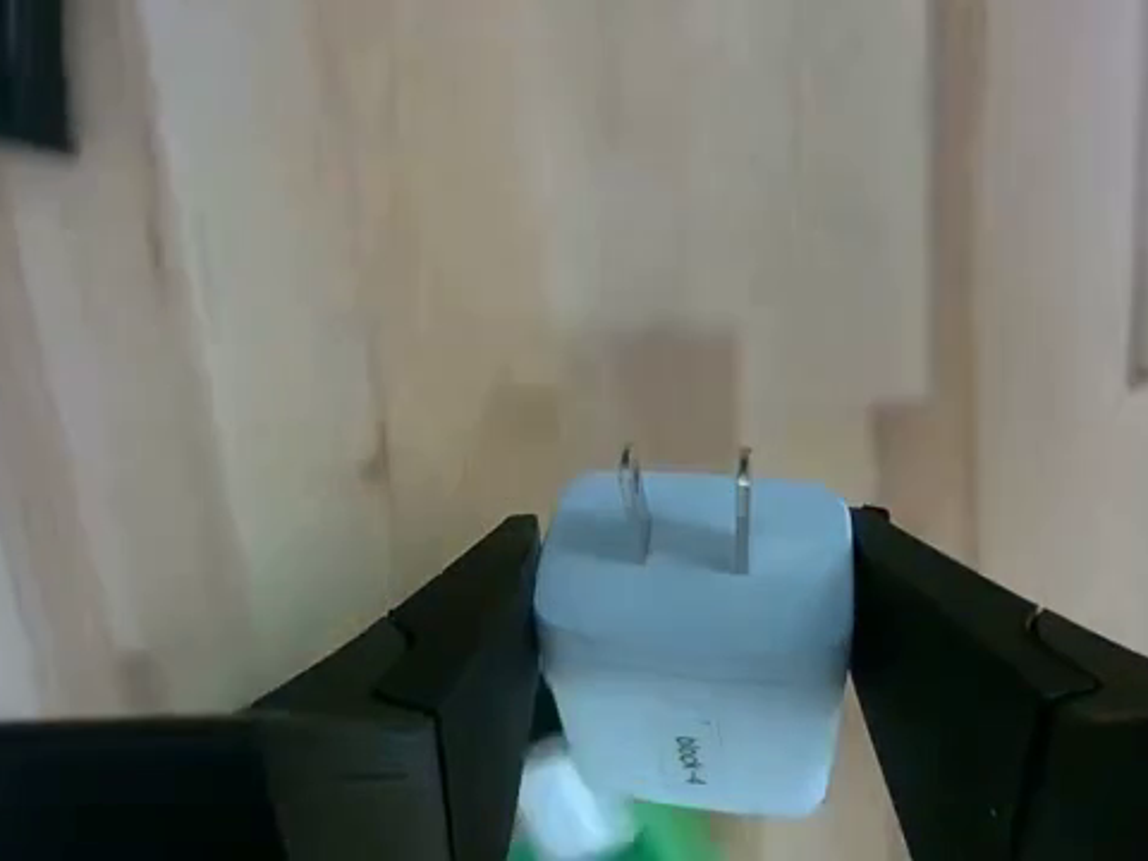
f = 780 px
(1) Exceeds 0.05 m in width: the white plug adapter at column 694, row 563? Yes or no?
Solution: No.
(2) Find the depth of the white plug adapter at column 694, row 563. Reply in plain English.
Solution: Relative to the camera, the white plug adapter at column 694, row 563 sits at a depth of 9.2 cm.
